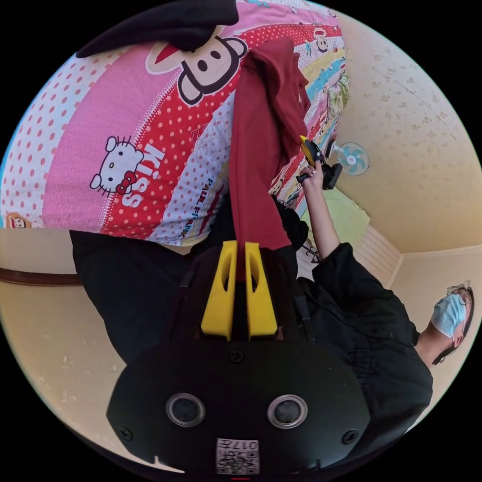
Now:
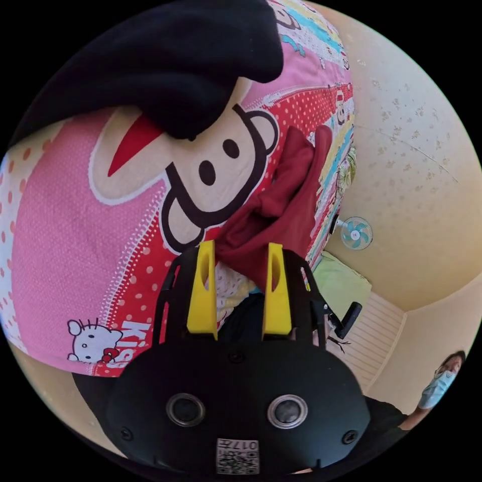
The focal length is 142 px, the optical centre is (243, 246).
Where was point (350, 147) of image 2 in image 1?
[341, 76]
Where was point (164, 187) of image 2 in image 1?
[180, 70]
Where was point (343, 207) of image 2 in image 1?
[339, 133]
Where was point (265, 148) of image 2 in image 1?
[237, 55]
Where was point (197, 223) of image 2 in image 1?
[197, 88]
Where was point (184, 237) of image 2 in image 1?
[190, 95]
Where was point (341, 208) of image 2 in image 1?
[338, 134]
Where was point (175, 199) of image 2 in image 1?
[186, 75]
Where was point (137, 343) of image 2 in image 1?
[152, 171]
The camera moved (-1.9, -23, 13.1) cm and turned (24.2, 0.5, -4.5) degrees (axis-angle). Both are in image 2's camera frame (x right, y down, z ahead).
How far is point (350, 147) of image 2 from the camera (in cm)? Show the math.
In image 1: (341, 76)
Lens distortion: too large to triangulate
Depth ≈ 92.7 cm
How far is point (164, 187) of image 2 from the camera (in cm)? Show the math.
In image 1: (180, 70)
Lens distortion: too large to triangulate
Depth ≈ 13.9 cm
